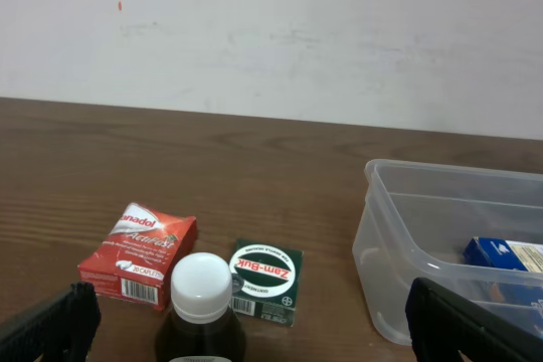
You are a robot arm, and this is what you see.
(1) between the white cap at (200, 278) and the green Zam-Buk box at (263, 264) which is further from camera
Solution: That's the green Zam-Buk box.
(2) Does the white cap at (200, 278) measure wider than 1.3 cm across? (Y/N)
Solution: Y
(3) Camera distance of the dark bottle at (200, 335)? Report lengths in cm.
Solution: Its depth is about 16.4 cm.
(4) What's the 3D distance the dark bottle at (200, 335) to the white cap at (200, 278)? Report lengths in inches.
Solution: Close to 1.2 in.
